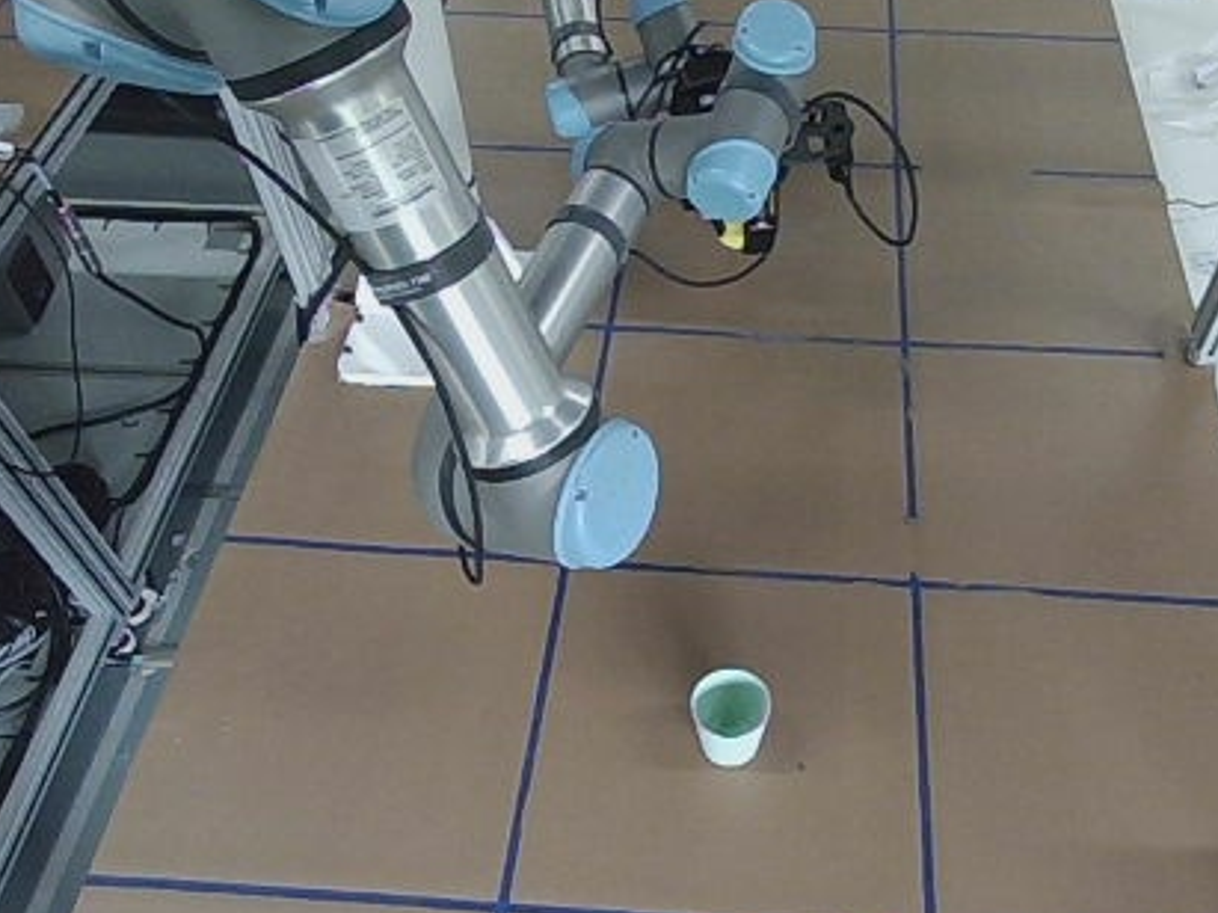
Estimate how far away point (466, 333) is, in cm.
76.0
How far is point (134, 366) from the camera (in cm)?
246.5
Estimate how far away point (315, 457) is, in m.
1.346
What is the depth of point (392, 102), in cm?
65.2
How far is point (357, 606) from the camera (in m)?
1.223
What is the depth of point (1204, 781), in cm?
109.7
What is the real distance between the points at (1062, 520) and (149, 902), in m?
1.051
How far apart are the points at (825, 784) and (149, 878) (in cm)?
65.4
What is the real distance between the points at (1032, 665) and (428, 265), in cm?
76.2
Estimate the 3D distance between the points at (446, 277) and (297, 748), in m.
0.596
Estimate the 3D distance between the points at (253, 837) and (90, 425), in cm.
166.1
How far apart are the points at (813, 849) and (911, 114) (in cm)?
128.2
